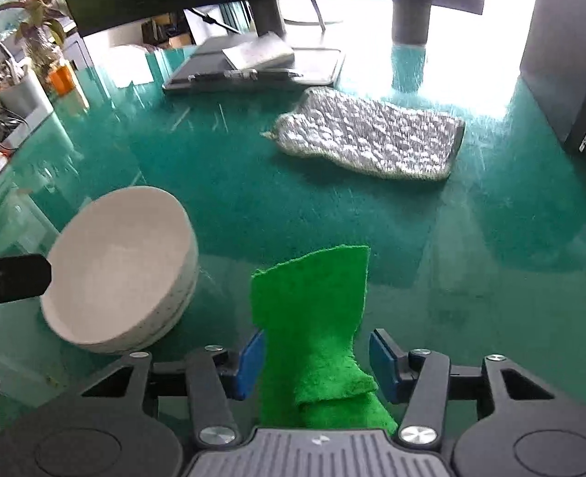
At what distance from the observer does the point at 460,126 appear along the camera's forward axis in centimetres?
26.9

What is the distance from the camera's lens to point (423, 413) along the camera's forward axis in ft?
0.196

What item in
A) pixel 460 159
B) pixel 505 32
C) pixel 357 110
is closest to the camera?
pixel 460 159

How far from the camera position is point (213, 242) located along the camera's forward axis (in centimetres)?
24.8

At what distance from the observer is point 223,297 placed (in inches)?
8.68

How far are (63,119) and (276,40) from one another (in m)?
0.354

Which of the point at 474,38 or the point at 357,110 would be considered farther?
the point at 474,38

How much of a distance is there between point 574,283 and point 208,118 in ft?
1.242

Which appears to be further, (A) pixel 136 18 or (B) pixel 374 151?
(A) pixel 136 18

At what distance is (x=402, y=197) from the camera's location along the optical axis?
254mm

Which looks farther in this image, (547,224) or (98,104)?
(98,104)

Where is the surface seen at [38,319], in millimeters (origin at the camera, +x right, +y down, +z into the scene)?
(-217, 65, 224)

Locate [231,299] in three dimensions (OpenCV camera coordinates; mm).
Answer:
(-40, 39, 219)

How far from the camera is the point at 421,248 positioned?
225mm

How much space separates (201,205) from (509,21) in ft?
2.730

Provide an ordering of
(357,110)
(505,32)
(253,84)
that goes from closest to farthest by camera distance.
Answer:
(357,110)
(253,84)
(505,32)

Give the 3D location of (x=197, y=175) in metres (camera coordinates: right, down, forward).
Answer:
(-0.086, -0.056, 0.296)

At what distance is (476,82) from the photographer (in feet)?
1.178

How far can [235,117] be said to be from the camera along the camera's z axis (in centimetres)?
34.4

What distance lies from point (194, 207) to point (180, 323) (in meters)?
0.100

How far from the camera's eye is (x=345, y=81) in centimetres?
36.8

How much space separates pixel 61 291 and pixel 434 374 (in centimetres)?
20.4

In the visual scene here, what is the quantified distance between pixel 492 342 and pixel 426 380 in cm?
14.1
